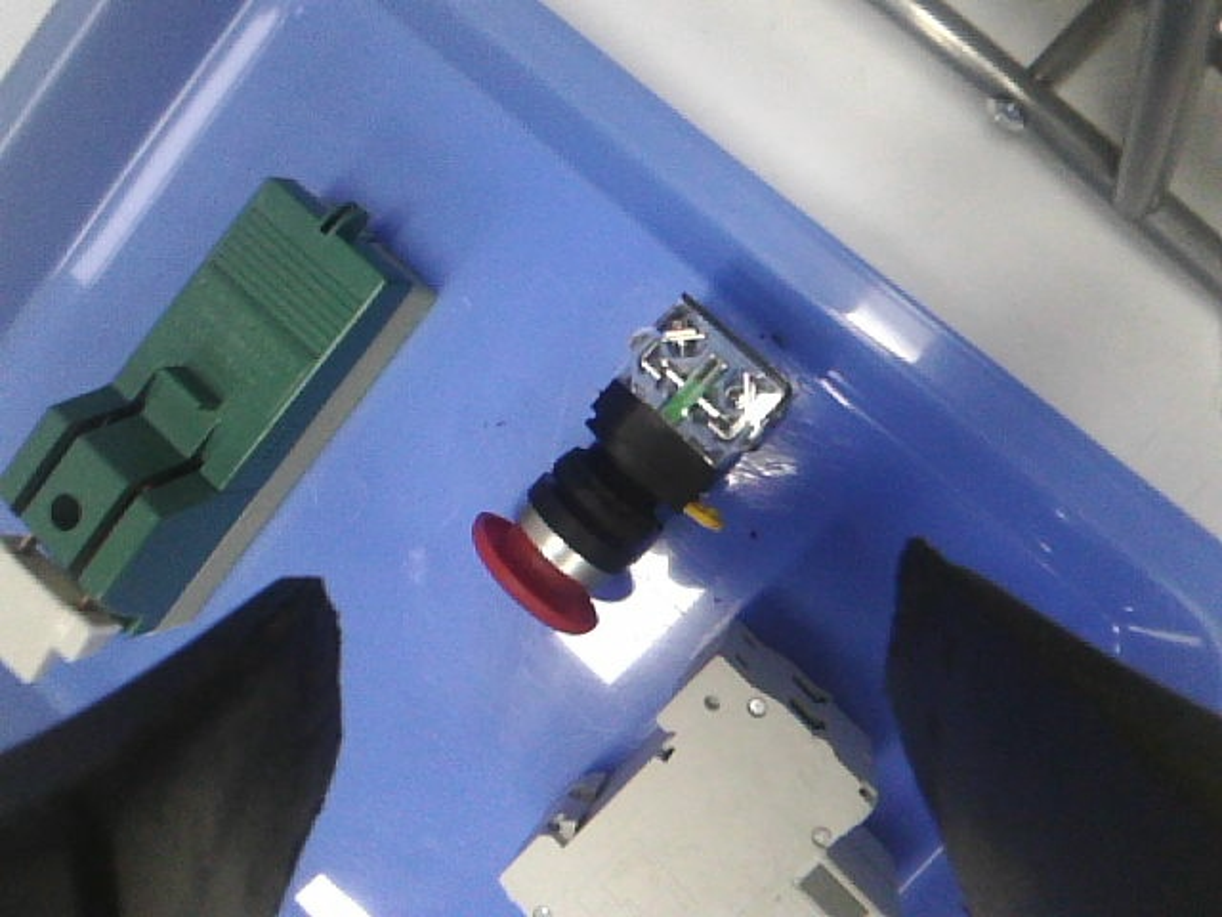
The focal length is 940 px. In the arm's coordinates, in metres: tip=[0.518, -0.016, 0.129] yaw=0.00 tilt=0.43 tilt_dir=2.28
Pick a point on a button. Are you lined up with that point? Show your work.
Button: at (619, 490)
Spot straight below the gripper: (733, 547)
Gap right in the image: about -0.021 m
Gap up in the image: about 0.015 m
Image right, in the arm's axes = (cos(yaw), sin(yaw)) = (cos(0.00), sin(0.00)) = (1.000, 0.000)
Image up, in the arm's axes = (-sin(yaw), cos(yaw)) = (0.000, 1.000)
Move = gap right * image right + gap up * image up = -0.021 * (1.000, 0.000) + 0.015 * (0.000, 1.000) = (-0.021, 0.015) m
New position = tip + move = (0.518, -0.016) + (-0.021, 0.015) = (0.497, -0.001) m
Distance to move = sqrt((-0.021)^2 + 0.015^2) = 0.026 m
Lined up (within 0.02 m)? 0.026 >= 0.02, so no
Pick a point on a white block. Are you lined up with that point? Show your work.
White block: at (718, 812)
Spot straight below the gripper: (733, 547)
Gap right in the image: about 0.004 m
Gap up in the image: about -0.047 m
Image right, in the arm's axes = (cos(yaw), sin(yaw)) = (cos(0.00), sin(0.00)) = (1.000, 0.000)
Image up, in the arm's axes = (-sin(yaw), cos(yaw)) = (0.000, 1.000)
Move = gap right * image right + gap up * image up = 0.004 * (1.000, 0.000) + (-0.047) * (0.000, 1.000) = (0.004, -0.047) m
New position = tip + move = (0.518, -0.016) + (0.004, -0.047) = (0.522, -0.063) m
Distance to move = sqrt(0.004^2 + (-0.047)^2) = 0.047 m
Lined up (within 0.02 m)? 0.047 >= 0.02, so no
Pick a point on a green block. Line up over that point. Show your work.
Green block: at (191, 449)
Spot straight below the gripper: (733, 547)
Gap right in the image: about -0.122 m
Gap up in the image: about 0.019 m
Image right, in the arm's axes = (cos(yaw), sin(yaw)) = (cos(0.00), sin(0.00)) = (1.000, 0.000)
Image up, in the arm's axes = (-sin(yaw), cos(yaw)) = (0.000, 1.000)
Move = gap right * image right + gap up * image up = -0.122 * (1.000, 0.000) + 0.019 * (0.000, 1.000) = (-0.122, 0.019) m
New position = tip + move = (0.518, -0.016) + (-0.122, 0.019) = (0.396, 0.003) m
Distance to move = sqrt((-0.122)^2 + 0.019^2) = 0.123 m
Lined up to begin with (within 0.02 m)? 0.123 >= 0.02, so no
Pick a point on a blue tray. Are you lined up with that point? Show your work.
Blue tray: at (497, 249)
Spot straight below the gripper: (733, 547)
Gap right in the image: about -0.062 m
Gap up in the image: about 0.071 m
Image right, in the arm's axes = (cos(yaw), sin(yaw)) = (cos(0.00), sin(0.00)) = (1.000, 0.000)
Image up, in the arm's axes = (-sin(yaw), cos(yaw)) = (0.000, 1.000)
Move = gap right * image right + gap up * image up = -0.062 * (1.000, 0.000) + 0.071 * (0.000, 1.000) = (-0.062, 0.071) m
New position = tip + move = (0.518, -0.016) + (-0.062, 0.071) = (0.456, 0.055) m
Distance to move = sqrt((-0.062)^2 + 0.071^2) = 0.094 m
Lined up (within 0.02 m)? 0.094 >= 0.02, so no
